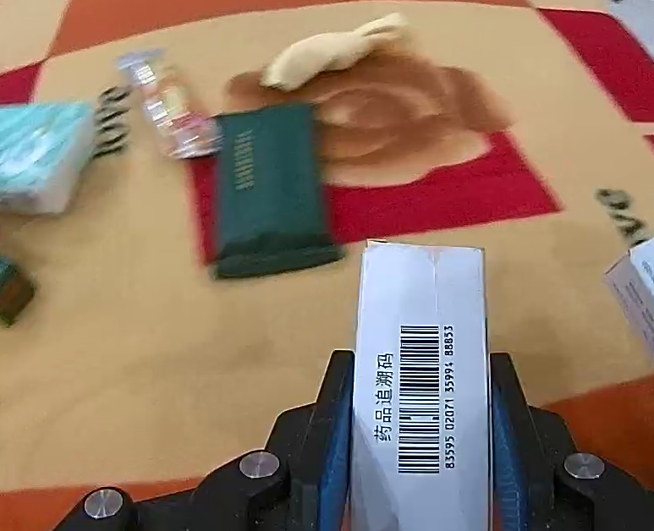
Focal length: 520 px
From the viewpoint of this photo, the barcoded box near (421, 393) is 9.8 cm away.
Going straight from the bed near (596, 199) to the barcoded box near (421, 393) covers 17.4 cm.
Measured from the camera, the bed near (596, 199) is 22.2 cm away.
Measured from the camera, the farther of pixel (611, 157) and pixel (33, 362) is pixel (611, 157).
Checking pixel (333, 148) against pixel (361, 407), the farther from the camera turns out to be pixel (333, 148).
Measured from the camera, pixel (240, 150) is 22.1 cm away.
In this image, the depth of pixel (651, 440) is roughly 16.1 cm.
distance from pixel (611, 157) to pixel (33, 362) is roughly 28.5 cm
